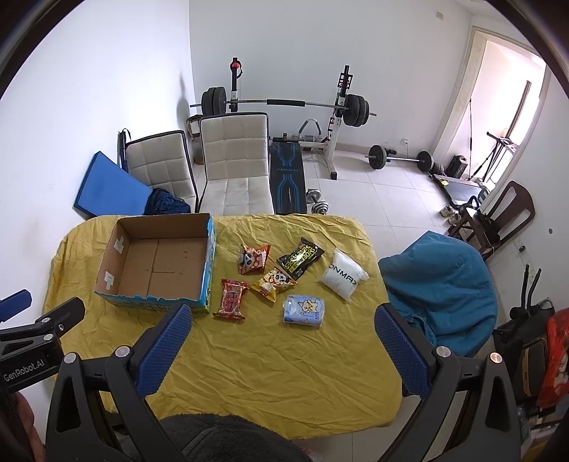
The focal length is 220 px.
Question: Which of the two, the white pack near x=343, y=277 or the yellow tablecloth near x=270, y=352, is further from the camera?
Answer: the white pack

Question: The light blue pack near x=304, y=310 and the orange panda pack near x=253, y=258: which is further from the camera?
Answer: the orange panda pack

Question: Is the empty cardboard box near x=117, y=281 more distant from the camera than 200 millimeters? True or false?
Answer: true

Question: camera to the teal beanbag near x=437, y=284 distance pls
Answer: 583 millimeters

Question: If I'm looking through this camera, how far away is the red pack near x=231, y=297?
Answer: 531 millimeters

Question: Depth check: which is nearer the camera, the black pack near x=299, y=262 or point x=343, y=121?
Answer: the black pack near x=299, y=262

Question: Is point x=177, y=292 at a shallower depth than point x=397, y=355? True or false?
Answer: false

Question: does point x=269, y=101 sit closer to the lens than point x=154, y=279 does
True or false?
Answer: false

